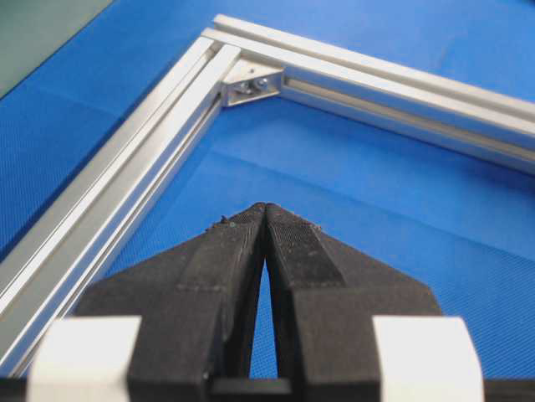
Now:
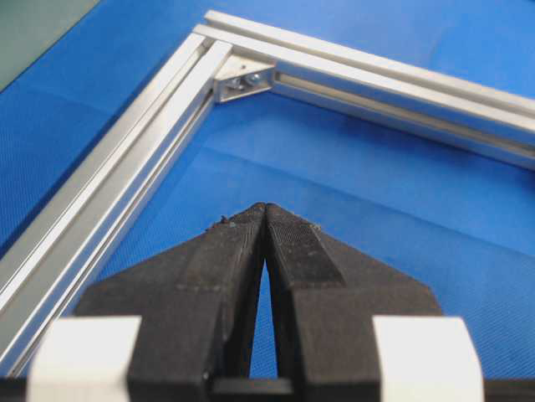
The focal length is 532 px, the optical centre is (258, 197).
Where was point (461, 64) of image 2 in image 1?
[469, 72]
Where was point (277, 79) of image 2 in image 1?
[286, 83]
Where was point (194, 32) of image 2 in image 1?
[202, 35]
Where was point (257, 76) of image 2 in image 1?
[265, 80]
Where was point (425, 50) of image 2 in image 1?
[433, 58]
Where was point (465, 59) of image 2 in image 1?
[473, 66]
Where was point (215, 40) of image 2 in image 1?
[223, 44]
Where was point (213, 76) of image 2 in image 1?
[221, 80]
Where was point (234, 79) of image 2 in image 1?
[242, 83]
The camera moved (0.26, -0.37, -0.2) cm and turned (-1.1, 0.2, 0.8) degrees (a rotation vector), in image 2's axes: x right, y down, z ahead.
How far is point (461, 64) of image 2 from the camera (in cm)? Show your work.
In image 1: (469, 72)
Lens distortion: small
With the camera's turn undone = (469, 72) rotated by (1.1, -0.2, -0.8) degrees = (466, 58)
Disparity in y = 58 - 64 = -6 px, too small to triangulate
Estimated depth ≈ 37.2 cm
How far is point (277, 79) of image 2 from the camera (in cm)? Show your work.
In image 1: (286, 83)
Lens distortion: small
With the camera's turn undone = (286, 83) rotated by (1.1, -0.2, -0.8) degrees = (283, 72)
Disparity in y = 72 - 79 = -7 px, too small to triangulate
Estimated depth ≈ 33.9 cm
